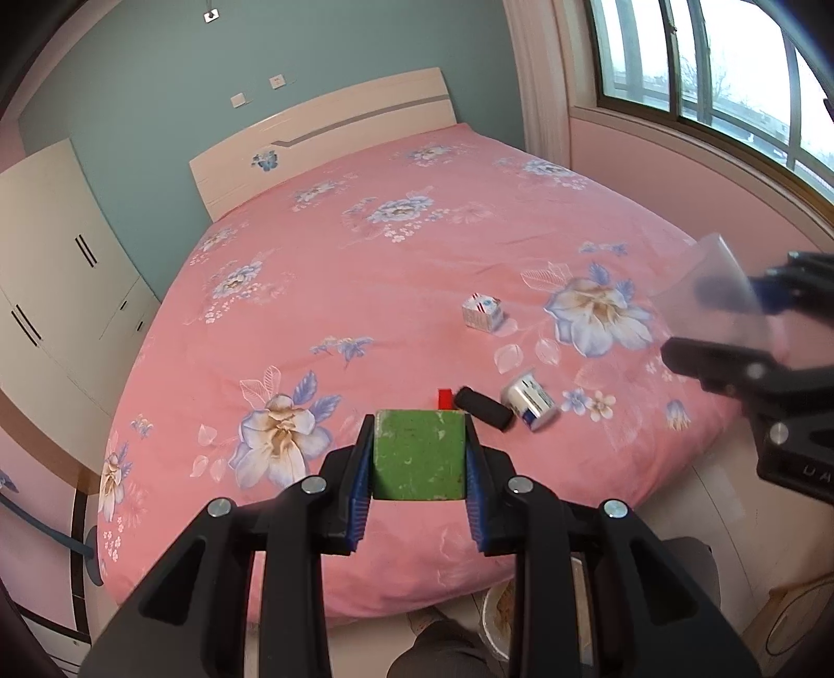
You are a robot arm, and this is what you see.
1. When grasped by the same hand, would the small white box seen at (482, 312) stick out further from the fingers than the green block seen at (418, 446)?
yes
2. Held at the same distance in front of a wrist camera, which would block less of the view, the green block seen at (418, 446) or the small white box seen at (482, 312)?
the green block
